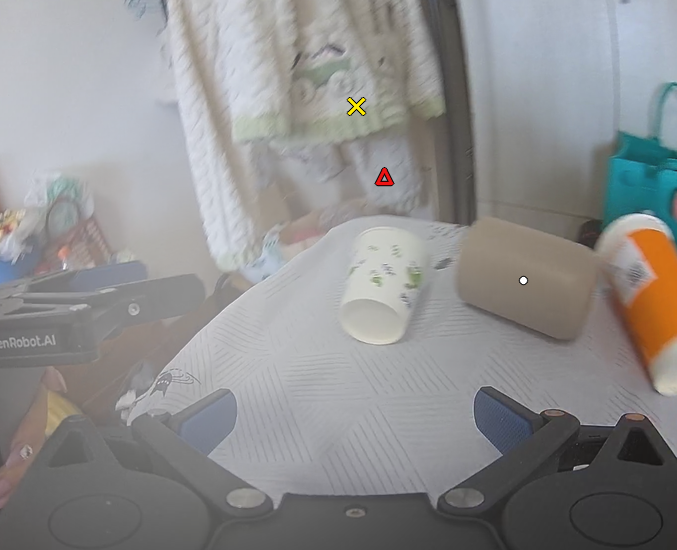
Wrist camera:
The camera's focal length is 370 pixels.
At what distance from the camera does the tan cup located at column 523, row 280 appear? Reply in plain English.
It's roughly 24.1 cm from the lens.

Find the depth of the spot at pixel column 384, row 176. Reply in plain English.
Depth: 99.5 cm.

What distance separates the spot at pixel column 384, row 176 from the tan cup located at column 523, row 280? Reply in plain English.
Somewhere around 80.3 cm.

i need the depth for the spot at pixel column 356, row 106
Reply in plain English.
Around 63.6 cm.

